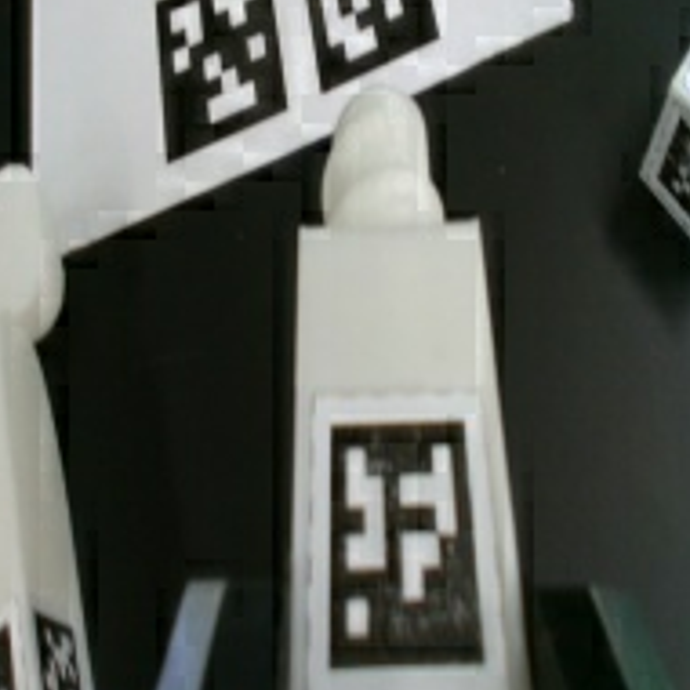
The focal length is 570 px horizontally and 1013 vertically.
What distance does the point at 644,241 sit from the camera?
19.2cm

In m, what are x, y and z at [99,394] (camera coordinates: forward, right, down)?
(0.203, -0.085, 0.009)

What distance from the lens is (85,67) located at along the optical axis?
0.24 metres

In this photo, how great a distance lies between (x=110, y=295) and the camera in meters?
0.21

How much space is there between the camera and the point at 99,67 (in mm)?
238

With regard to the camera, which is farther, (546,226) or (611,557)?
(546,226)

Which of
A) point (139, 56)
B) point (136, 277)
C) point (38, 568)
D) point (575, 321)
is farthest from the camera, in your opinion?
point (139, 56)

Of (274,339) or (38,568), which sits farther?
(274,339)

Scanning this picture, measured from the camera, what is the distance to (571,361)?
186 millimetres

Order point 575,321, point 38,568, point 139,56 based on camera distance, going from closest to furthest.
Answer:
point 38,568
point 575,321
point 139,56

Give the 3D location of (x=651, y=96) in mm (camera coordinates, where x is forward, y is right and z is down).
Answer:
(205, 112, -51)

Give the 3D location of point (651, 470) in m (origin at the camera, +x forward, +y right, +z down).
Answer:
(0.175, 0.095, 0.022)

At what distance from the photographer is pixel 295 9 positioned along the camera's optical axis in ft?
0.77

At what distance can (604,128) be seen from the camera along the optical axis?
0.671 feet

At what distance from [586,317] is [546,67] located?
2.35 inches

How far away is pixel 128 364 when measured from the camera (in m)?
0.20

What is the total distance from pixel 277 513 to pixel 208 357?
0.04 m

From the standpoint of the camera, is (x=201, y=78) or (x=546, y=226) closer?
(x=546, y=226)

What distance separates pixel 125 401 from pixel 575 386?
15.1 centimetres

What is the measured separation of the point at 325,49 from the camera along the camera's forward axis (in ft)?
0.75

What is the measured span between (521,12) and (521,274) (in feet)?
0.21

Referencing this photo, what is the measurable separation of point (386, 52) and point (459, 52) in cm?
2.8

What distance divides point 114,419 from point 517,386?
0.14m
